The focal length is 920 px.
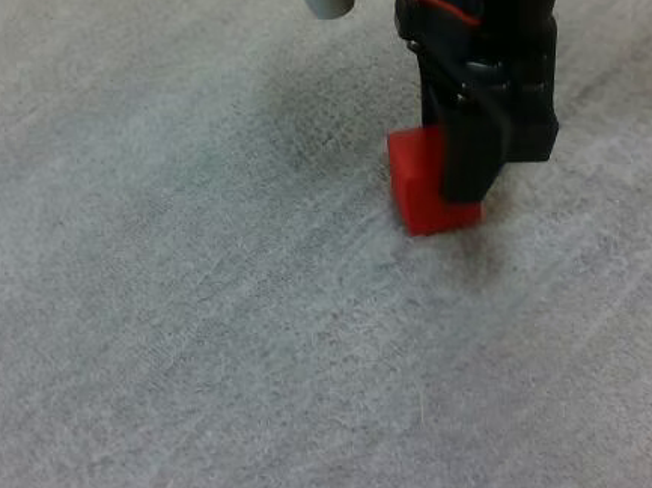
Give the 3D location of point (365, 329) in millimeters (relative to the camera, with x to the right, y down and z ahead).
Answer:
(16, 36, 382)

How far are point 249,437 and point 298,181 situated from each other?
14.4 cm

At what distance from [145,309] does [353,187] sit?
114mm

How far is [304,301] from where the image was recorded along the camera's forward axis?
15.55 inches

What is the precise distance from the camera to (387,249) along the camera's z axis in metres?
0.411

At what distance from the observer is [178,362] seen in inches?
14.82

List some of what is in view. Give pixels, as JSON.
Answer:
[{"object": "red cube", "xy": [428, 184]}]

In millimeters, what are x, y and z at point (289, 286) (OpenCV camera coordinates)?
(-16, 19, 401)

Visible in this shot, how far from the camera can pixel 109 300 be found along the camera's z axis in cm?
40.6

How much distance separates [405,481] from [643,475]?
0.085m

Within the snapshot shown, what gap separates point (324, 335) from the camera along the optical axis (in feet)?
1.252

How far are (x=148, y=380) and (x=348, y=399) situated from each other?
81mm

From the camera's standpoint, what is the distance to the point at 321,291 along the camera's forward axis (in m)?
0.398

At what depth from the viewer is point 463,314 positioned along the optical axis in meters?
0.382

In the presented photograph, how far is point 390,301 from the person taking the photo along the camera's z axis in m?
0.390
